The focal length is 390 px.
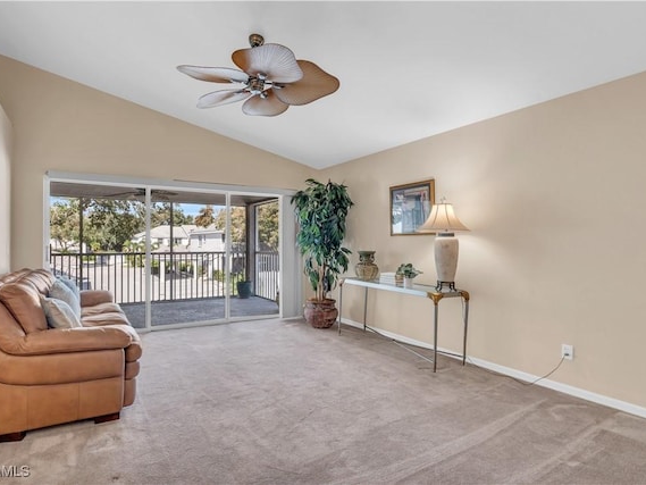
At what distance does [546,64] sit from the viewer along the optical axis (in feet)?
9.10

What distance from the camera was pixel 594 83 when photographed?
9.48 ft

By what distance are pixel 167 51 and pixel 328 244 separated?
2.88 metres

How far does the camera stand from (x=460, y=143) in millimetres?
3924

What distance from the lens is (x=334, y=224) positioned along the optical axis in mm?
5149

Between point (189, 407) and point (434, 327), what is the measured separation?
2321mm

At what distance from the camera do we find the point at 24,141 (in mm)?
4151

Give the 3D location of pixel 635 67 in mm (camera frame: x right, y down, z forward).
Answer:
(2089, -1171, 2659)

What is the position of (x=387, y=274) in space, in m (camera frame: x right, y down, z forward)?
(0.71, 0.35, 4.33)

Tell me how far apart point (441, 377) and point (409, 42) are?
2665 millimetres

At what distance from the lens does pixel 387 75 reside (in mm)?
3241

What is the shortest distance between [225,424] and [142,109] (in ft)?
13.2

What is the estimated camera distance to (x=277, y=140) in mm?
5202

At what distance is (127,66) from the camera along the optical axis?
3.85 metres

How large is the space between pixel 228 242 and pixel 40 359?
3345 millimetres

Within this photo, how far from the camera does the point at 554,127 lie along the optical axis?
125 inches

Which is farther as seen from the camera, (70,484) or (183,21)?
(183,21)

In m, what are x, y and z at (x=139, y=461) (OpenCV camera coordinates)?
(-0.97, 1.15, 2.03)

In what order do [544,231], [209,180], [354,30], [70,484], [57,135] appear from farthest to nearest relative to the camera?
[209,180]
[57,135]
[544,231]
[354,30]
[70,484]

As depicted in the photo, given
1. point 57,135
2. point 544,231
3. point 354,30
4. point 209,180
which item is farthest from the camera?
point 209,180

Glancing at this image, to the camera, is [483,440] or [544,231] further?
[544,231]

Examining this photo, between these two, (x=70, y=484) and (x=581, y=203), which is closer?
(x=70, y=484)

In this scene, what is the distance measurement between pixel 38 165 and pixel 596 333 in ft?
18.2
